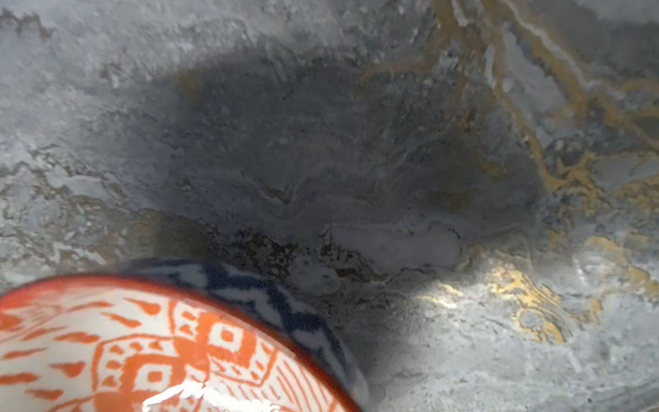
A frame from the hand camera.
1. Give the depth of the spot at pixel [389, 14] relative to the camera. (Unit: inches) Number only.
4.4
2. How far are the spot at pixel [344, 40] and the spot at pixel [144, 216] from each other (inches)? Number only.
3.4
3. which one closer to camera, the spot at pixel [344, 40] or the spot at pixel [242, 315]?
spot at pixel [242, 315]
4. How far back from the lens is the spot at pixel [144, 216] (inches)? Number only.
5.9
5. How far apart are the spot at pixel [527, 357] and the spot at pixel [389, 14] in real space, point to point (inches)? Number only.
4.0
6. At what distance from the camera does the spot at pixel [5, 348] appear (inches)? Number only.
4.2
